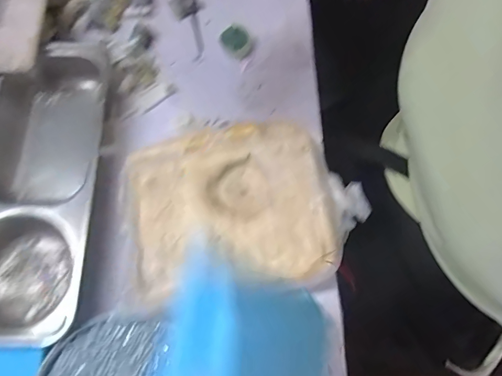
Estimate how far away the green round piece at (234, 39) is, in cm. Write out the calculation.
Edge pixels: (226, 27), (247, 55)
Real span ≈ 3.9 cm
Span in the image = √((247 - 226)² + (55 - 27)²) = 35 px
Focal length ≈ 390 px
Distance from the camera = focal length · real span / span in the image = 390 · 3.9 / 35 = 43.5 cm
